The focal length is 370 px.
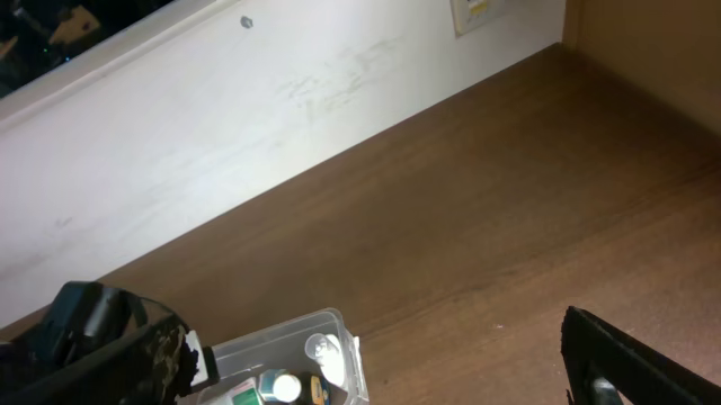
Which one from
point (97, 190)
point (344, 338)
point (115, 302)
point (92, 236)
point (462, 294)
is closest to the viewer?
point (115, 302)

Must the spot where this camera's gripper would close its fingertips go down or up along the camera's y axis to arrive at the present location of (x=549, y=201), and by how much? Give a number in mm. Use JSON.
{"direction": "up", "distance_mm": 34}

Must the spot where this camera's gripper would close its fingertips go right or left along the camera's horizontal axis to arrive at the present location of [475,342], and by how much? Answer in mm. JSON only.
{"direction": "right", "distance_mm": 165}

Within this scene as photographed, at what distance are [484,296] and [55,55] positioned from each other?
2.551 ft

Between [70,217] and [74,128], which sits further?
[70,217]

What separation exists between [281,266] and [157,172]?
304mm

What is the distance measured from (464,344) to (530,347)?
0.084 m

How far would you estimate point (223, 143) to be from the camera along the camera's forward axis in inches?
27.93

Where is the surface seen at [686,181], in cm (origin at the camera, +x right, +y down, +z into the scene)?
(48.9, -2.9, 53.8)

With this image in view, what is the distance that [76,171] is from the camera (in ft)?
2.148

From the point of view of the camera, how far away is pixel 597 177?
58.7 cm

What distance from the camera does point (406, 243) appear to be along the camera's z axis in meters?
0.633

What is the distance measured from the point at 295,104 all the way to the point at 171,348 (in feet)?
2.162

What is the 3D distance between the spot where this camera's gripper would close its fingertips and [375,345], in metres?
0.491

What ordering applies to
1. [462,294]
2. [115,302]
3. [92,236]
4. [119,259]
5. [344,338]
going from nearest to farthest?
[115,302] → [344,338] → [462,294] → [92,236] → [119,259]

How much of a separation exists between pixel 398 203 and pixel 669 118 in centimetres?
47.4

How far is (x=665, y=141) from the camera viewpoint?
58.4cm

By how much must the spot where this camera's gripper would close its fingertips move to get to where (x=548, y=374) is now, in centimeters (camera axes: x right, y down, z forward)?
(24.1, 18.4, 36.3)

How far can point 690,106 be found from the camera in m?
0.590

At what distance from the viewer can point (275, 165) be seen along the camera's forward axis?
79.0cm

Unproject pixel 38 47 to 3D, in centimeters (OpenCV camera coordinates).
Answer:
(-51.1, -24.6, 58.1)

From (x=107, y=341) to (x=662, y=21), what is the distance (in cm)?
87.5

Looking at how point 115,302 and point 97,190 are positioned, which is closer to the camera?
point 115,302

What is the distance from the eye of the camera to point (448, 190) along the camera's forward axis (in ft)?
2.185

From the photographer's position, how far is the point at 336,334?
48.6 centimetres

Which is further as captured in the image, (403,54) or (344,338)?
(403,54)

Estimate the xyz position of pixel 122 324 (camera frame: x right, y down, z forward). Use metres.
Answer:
(-0.249, 0.131, 0.384)
